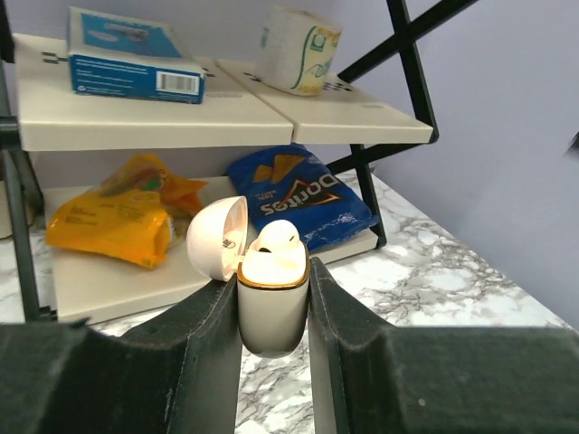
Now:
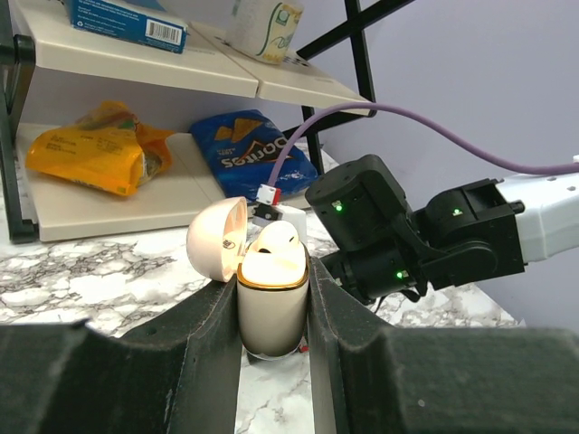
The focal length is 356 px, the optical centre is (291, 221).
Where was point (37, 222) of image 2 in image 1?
[55, 309]
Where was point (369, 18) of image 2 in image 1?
[421, 29]
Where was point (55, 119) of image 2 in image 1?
[86, 179]
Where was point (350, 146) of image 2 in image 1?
[405, 168]
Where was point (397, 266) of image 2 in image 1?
hidden
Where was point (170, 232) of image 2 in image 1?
hidden
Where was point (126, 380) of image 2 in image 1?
on the gripper
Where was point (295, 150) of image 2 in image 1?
[344, 188]
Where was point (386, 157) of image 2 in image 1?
[449, 179]
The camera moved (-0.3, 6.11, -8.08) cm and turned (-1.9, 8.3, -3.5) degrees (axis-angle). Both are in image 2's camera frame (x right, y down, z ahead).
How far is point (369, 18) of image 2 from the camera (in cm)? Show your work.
Match in image 1: (421, 29)
Lens distortion: small
Without the rotation = (421, 29) rotated by (1.9, -8.3, 3.5) degrees = (378, 29)
Shift in y = 29 − 18 = 11 px
Pixels from centre = 29 − 221 = -192 px
Depth = (focal length × move down − pixels from centre × move ahead) / shift = (356 × 6.11 − (-192) × (-8.08)) / 11 = (2175.16 − 1551.36) / 11 = 623.8 / 11 = 56.7 cm
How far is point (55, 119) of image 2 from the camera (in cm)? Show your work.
Match in image 1: (86, 179)
Lens distortion: small
Without the rotation = (86, 179) rotated by (1.9, -8.3, 3.5) degrees = (13, 146)
Shift in x = 13 − 55 = -42 px
Pixels from centre = 13 − 291 = -278 px
Depth = (focal length × move right − pixels from centre × move ahead) / shift = (356 × (-0.3) − (-278) × (-8.08)) / (-42) = (-106.8 − 2246.24) / (-42) = -2353.04 / (-42) = 56.0 cm
